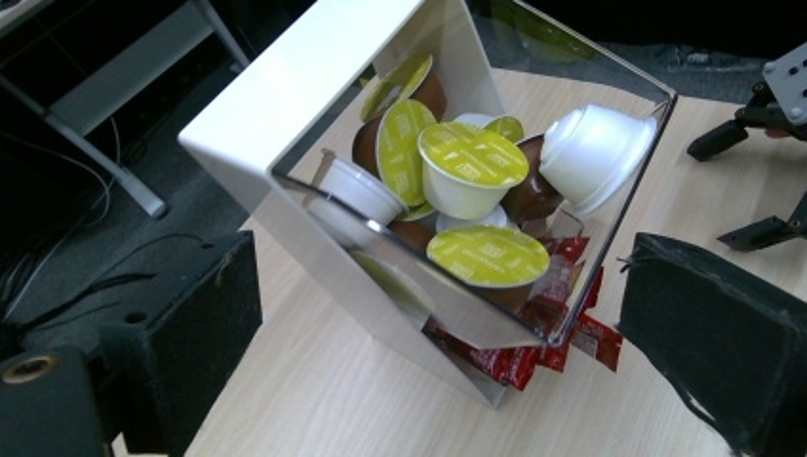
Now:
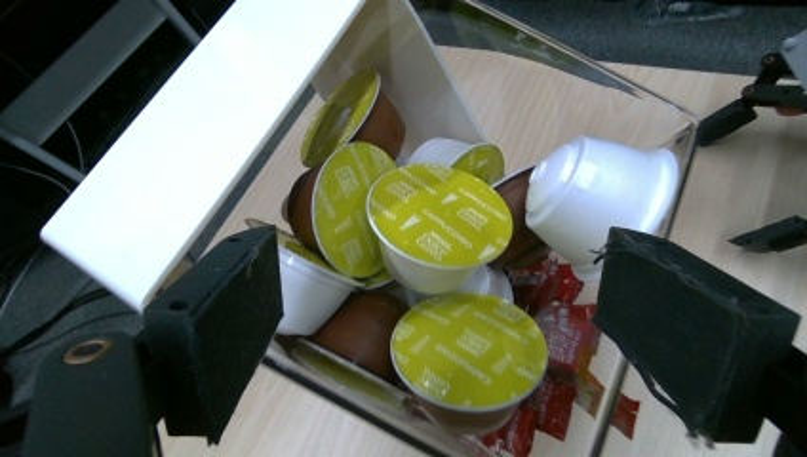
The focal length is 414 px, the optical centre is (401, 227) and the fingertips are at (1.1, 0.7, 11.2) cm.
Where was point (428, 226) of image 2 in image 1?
[465, 160]
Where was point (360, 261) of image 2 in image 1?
[406, 192]
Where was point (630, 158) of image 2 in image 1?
[622, 120]
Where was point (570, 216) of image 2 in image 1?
[571, 158]
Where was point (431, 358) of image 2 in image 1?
[459, 257]
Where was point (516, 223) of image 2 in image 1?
[531, 169]
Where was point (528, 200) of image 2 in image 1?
[541, 152]
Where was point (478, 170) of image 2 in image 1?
[504, 136]
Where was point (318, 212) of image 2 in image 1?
[381, 144]
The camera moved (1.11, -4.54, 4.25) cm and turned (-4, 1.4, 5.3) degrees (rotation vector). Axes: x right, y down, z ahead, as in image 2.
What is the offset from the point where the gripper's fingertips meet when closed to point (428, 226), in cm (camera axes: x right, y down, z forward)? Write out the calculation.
Same point in image 1: (465, 160)
Lens distortion: small
With the camera's turn undone = (465, 160) rotated by (4, -1.4, -5.3) degrees = (448, 125)
Shift in y = 125 - 226 = -101 px
Pixels from centre = 125 - 227 = -102 px
Depth = (focal length · move down - pixels from centre · move ahead) / shift = (414 · (-4.54) - (-102) · 4.25) / (-101) = (-1879.56 - (-433.5)) / (-101) = -1446.06 / (-101) = 14.3 cm
Right of the camera = (x - centre x) · depth / focal length = (428 - 401) · 14.3 / 414 = 0.9 cm
Down from the camera = (y - centre y) · depth / focal length = (226 - 227) · 14.3 / 414 = 0.0 cm
Offset = (right, down, depth) - fingertips = (0.9, 0.0, 14.3) - (1.1, 0.7, 11.2) = (-0.2, -0.7, 3.1) cm
Between the fingers? no
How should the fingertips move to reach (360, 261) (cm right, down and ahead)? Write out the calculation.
Same point in image 1: (406, 192)
Lens distortion: small
With the camera's turn undone = (406, 192) rotated by (4, -1.4, -5.3) degrees = (391, 163)
Shift in y = 163 - 261 = -98 px
Pixels from centre = 163 - 227 = -64 px
Depth = (focal length · move down - pixels from centre · move ahead) / shift = (414 · (-4.54) - (-64) · 4.25) / (-98) = (-1879.56 - (-272)) / (-98) = -1607.56 / (-98) = 16.4 cm
Right of the camera = (x - centre x) · depth / focal length = (360 - 401) · 16.4 / 414 = -1.6 cm
Down from the camera = (y - centre y) · depth / focal length = (261 - 227) · 16.4 / 414 = 1.3 cm
Offset = (right, down, depth) - fingertips = (-1.6, 1.3, 16.4) - (1.1, 0.7, 11.2) = (-2.7, 0.6, 5.2) cm
Between the fingers? no
